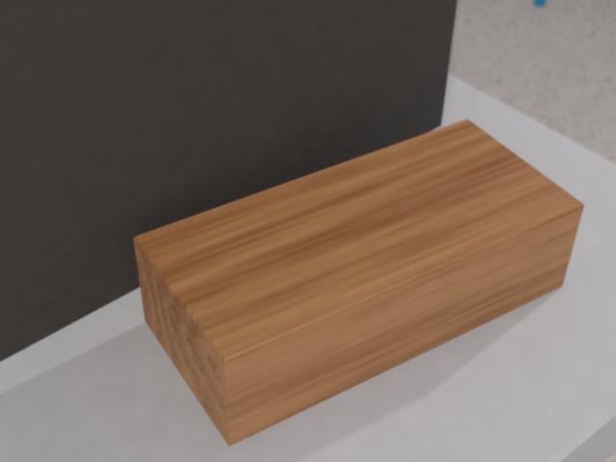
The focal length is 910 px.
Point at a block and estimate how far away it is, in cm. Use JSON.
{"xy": [350, 271], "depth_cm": 24.8}
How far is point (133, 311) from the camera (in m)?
0.284
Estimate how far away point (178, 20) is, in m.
0.250
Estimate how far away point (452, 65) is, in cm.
202.3
